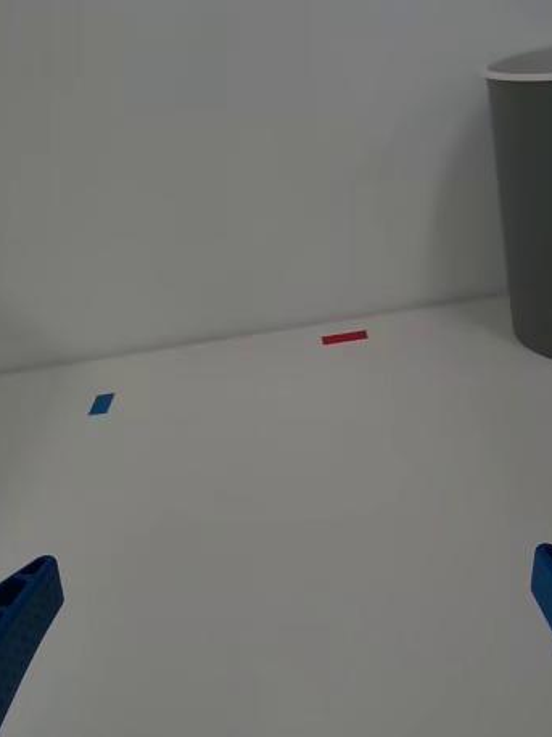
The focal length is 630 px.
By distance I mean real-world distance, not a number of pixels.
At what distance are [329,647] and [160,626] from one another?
98mm

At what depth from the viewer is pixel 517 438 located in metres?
0.453

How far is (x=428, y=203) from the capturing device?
61.6 cm

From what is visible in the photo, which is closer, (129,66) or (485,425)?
(485,425)

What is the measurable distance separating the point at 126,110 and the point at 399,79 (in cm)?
24.3

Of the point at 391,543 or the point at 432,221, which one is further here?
the point at 432,221

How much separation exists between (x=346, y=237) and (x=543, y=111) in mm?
235

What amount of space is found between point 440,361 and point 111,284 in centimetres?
33.7

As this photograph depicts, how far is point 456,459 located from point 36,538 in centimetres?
30.0

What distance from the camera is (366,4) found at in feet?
1.735

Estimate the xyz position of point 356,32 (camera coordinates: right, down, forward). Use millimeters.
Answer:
(68, -284, 540)

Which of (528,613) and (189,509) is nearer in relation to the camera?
(528,613)

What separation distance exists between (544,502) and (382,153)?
357 mm

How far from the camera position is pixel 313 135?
1.910 feet

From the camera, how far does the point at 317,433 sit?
50.3 cm

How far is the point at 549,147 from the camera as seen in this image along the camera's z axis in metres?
0.444

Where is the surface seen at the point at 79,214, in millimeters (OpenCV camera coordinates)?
(-188, -147, 618)

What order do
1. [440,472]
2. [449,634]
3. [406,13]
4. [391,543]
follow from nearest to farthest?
[449,634] < [391,543] < [440,472] < [406,13]

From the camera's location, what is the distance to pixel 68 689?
32.5 centimetres

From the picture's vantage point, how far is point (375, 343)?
62.1 centimetres

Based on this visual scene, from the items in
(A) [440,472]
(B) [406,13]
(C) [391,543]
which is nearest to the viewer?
(C) [391,543]

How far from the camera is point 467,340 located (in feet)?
1.957

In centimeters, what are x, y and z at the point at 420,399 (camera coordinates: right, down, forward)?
(12.1, 2.6, 52.1)
